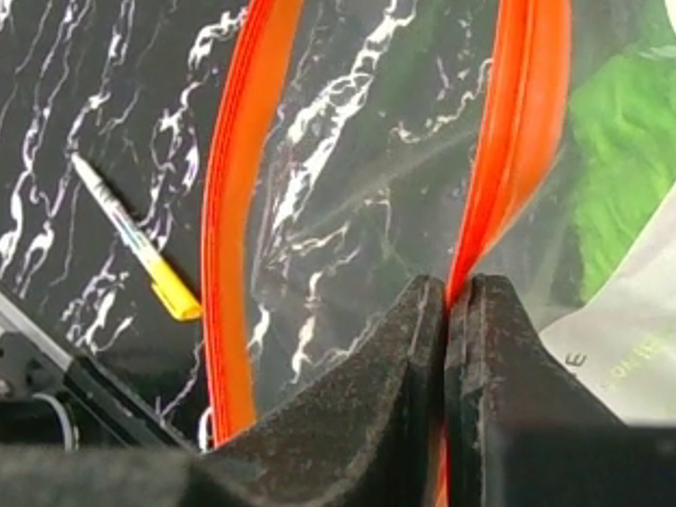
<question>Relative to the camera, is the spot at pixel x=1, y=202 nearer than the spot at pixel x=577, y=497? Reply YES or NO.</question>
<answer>NO</answer>
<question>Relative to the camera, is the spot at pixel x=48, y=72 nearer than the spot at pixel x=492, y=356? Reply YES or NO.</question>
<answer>NO</answer>
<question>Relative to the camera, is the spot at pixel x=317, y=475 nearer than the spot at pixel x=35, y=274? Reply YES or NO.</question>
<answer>YES</answer>
